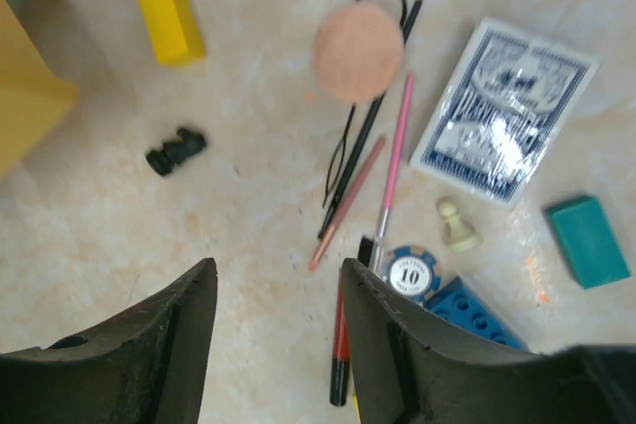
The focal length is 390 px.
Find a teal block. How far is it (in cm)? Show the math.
Location: (588, 241)
Edge pixels: (568, 200), (606, 284)
Size in pixels = √((606 − 568)² + (284 − 200)²) = 92 px
Physical size ≈ 5.3 cm
Distance from the camera = focal length × physical size ÷ size in pixels = 390 × 5.3 ÷ 92 = 22.5 cm
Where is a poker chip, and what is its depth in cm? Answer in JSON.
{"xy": [411, 272], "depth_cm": 26.3}
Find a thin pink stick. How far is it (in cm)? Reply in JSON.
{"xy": [394, 162], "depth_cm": 25.3}
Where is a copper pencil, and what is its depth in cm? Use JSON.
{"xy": [349, 204], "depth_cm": 26.8}
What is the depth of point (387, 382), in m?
0.085
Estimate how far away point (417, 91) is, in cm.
24.5
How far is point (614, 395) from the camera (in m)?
0.031
